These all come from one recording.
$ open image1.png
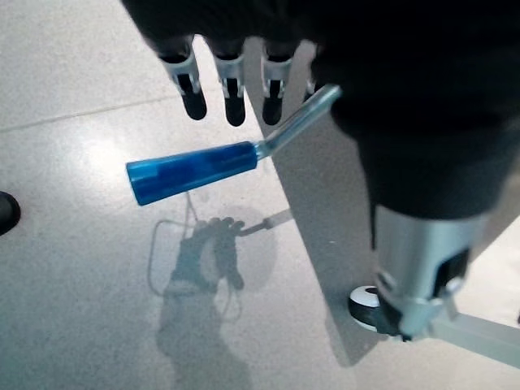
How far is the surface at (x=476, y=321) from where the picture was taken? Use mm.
~378 mm

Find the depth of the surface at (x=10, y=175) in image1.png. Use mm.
~369 mm

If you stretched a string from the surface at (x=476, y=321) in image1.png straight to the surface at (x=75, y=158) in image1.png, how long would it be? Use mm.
~659 mm

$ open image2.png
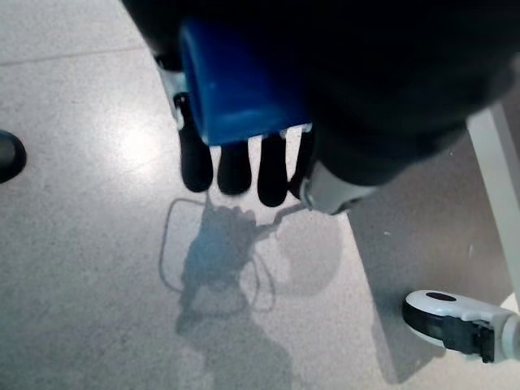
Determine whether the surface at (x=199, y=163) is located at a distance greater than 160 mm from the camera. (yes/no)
no

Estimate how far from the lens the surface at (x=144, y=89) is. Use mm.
~355 mm

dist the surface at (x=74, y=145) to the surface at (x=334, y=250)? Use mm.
~392 mm

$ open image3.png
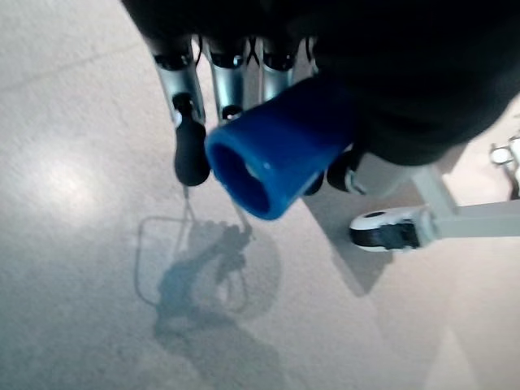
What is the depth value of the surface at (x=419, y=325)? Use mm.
~554 mm

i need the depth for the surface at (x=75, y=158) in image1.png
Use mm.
~402 mm

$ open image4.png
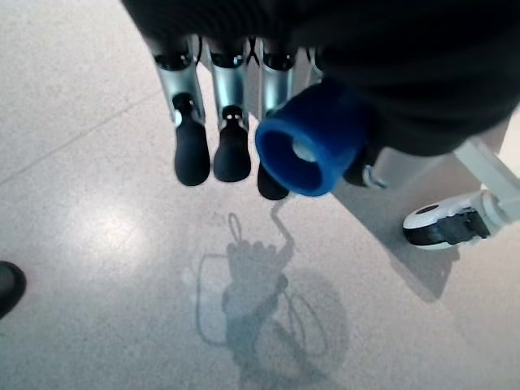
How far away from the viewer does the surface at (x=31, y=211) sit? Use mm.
~338 mm

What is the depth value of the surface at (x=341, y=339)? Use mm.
~392 mm

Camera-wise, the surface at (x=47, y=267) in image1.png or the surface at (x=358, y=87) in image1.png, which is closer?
the surface at (x=358, y=87) in image1.png

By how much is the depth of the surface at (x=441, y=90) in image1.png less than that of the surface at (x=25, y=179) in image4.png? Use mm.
277 mm

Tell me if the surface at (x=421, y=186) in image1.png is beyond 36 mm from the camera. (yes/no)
yes

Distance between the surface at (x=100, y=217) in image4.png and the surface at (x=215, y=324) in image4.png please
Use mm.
~219 mm

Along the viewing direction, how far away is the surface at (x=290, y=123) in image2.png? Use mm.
~82 mm

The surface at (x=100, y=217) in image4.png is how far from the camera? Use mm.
~359 mm

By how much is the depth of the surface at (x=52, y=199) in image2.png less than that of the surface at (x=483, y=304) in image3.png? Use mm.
352 mm

